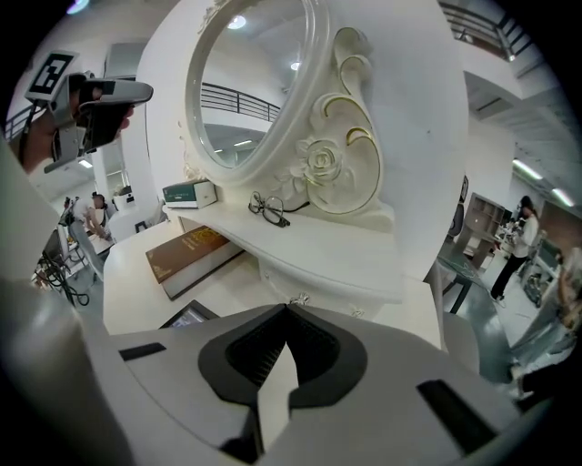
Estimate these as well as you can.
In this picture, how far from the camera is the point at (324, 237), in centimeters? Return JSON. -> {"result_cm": 19.9}
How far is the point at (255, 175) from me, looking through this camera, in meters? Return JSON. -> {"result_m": 0.283}
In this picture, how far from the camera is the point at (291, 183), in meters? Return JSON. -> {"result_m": 0.257}
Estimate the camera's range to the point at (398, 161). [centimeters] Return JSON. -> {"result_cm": 17.3}
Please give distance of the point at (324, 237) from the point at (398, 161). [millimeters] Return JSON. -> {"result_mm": 179}
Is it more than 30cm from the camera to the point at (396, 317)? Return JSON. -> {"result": false}
